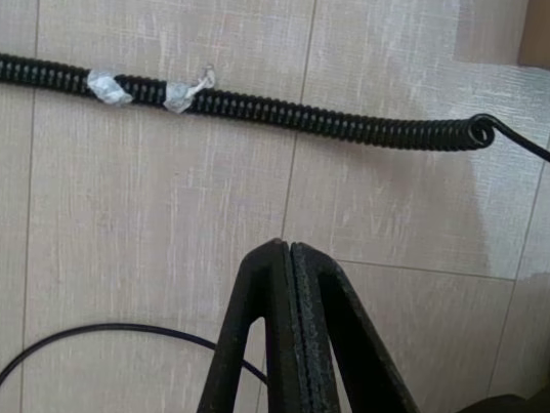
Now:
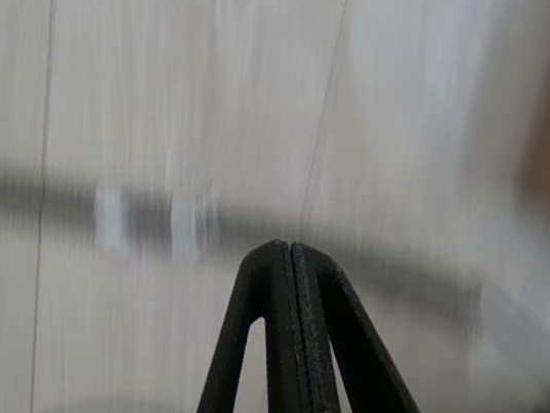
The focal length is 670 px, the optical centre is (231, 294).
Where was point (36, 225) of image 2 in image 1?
[30, 93]
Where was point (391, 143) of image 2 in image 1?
[388, 2]
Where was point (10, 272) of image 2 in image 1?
[3, 154]
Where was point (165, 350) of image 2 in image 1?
[165, 241]
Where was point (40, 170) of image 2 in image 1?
[33, 41]
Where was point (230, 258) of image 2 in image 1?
[230, 129]
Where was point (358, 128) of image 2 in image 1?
out of view
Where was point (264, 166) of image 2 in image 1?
[260, 30]
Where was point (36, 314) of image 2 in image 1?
[30, 202]
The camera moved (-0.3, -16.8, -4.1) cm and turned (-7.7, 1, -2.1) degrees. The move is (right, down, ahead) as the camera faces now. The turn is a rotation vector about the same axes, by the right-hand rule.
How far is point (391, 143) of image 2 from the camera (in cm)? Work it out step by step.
In image 1: (388, 2)
Lens distortion: small
Without the rotation = (388, 2) rotated by (7.7, -1, 2.1) degrees = (399, -105)
Shift in y = -105 - 143 = -248 px
Pixels from centre = -105 - 294 = -399 px
Depth = (focal length * move down - pixels from centre * move ahead) / shift = (670 * (-16.8) - (-399) * (-4.1)) / (-248) = (-11256 - 1635.9) / (-248) = -12891.9 / (-248) = 52.0 cm
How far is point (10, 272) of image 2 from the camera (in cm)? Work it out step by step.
In image 1: (3, 154)
Lens distortion: small
Without the rotation = (3, 154) rotated by (7.7, -1, 2.1) degrees = (-12, 46)
Shift in y = 46 - 272 = -226 px
Pixels from centre = 46 - 294 = -248 px
Depth = (focal length * move down - pixels from centre * move ahead) / shift = (670 * (-16.8) - (-248) * (-4.1)) / (-226) = (-11256 - 1016.8) / (-226) = -12272.8 / (-226) = 54.3 cm
